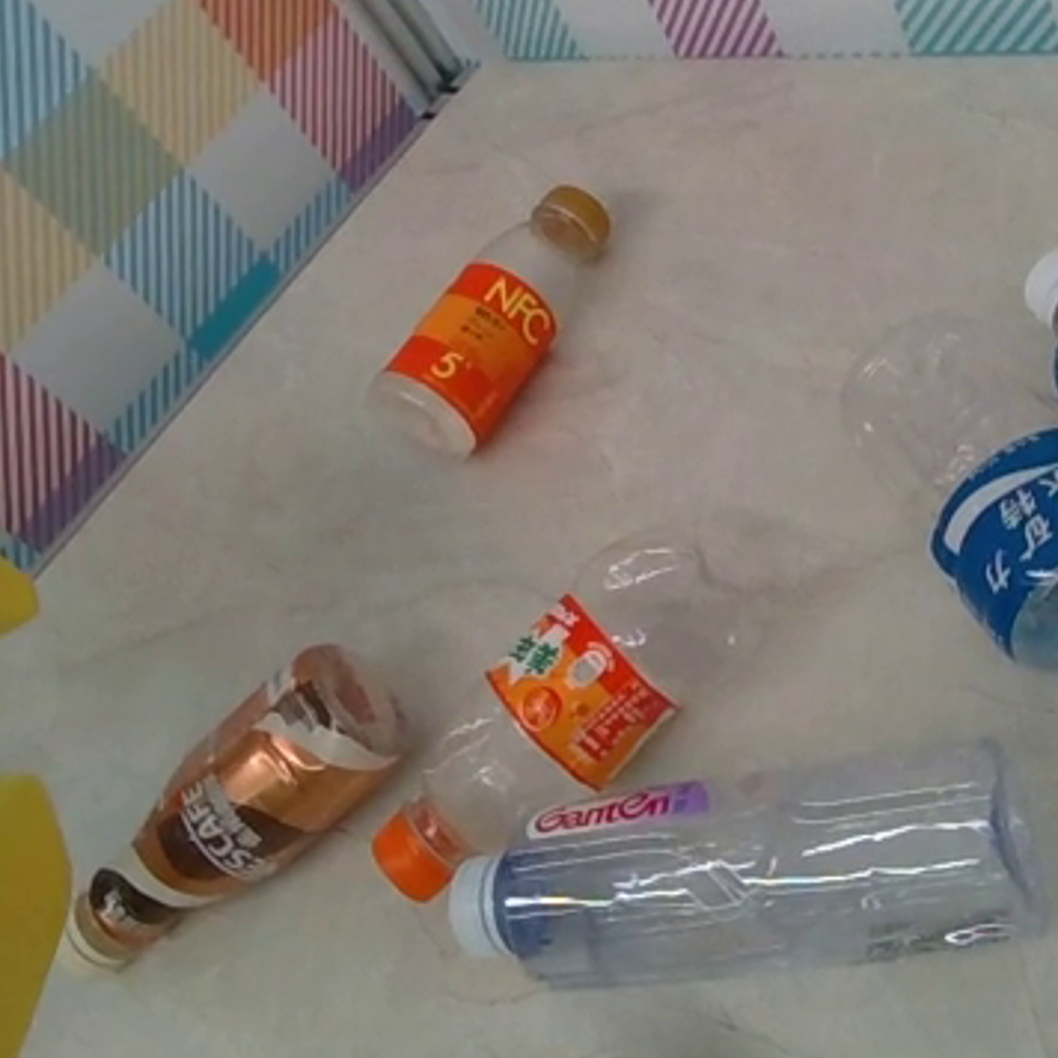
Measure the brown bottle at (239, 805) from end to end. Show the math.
Actual size ≈ 16.2 cm
Edge pixels: (71, 954), (376, 685)
Apparent size = √((376 − 71)² + (954 − 685)²) = 407 px
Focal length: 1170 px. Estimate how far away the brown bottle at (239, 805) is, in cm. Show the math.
Distance from the camera = focal length × actual size / apparent size = 1170 × 16.2 / 407 = 46.6 cm
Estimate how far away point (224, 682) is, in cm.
56.1
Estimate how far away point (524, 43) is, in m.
0.847
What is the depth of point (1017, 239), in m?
0.502
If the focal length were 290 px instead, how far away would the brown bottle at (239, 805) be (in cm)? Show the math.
Distance from the camera = focal length × actual size / apparent size = 290 × 16.2 / 407 = 11.5 cm
